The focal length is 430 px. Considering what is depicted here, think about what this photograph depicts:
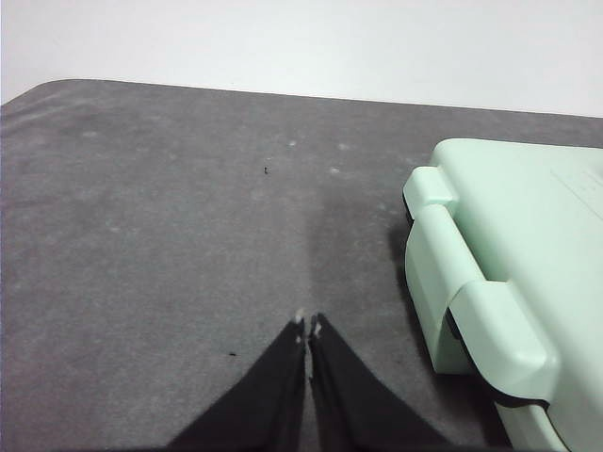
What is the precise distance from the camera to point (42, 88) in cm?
61.1

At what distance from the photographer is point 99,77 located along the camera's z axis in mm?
658

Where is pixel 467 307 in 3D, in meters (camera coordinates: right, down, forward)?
(0.074, 0.038, 0.201)

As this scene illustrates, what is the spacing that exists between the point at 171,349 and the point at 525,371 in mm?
185

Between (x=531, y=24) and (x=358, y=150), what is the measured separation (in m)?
0.360

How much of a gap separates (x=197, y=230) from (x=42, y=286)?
11.4 centimetres

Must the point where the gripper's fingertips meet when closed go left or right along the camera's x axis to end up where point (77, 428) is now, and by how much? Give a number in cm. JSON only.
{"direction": "left", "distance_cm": 11.3}

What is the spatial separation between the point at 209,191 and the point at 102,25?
1.274ft

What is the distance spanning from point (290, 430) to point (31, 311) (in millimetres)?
242

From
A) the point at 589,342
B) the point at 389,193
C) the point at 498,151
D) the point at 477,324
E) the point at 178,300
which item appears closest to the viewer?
the point at 589,342

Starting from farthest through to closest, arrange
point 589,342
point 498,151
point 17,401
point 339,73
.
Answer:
point 339,73 → point 498,151 → point 17,401 → point 589,342

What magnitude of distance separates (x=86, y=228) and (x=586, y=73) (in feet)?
2.456

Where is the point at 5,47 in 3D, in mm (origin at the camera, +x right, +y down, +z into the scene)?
(-445, -263, 625)

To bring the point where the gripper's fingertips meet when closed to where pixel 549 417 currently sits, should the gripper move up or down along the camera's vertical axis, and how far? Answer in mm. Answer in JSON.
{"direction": "down", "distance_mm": 47}

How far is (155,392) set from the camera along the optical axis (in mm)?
228

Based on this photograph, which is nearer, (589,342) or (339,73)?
(589,342)

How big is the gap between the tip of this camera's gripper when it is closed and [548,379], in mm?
109

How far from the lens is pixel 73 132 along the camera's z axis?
1.614ft

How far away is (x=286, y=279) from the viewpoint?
31.1cm

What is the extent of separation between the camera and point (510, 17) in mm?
630

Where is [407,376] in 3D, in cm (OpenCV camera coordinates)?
(5.7, 8.7, 24.8)

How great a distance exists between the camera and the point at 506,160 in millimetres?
305

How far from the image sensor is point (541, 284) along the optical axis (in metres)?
0.194

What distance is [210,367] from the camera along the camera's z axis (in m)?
0.243

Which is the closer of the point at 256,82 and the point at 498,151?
the point at 498,151

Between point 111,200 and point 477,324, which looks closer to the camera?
point 477,324

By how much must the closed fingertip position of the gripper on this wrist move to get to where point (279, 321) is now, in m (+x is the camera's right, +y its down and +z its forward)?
(-0.020, 0.032, 0.153)
